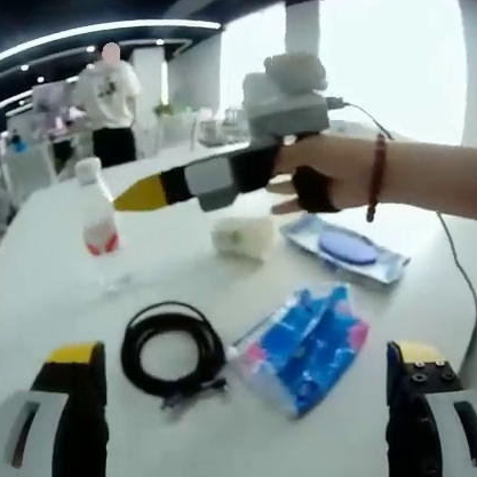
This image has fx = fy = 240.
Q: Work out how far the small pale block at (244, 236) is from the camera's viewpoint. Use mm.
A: ~326 mm
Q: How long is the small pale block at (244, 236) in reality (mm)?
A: ~88 mm
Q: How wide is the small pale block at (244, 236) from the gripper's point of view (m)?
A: ~0.057 m
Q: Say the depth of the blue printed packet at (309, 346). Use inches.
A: ~8.2 in
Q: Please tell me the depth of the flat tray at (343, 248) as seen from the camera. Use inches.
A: ~14.6 in
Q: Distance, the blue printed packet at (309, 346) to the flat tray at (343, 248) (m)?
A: ~0.208 m
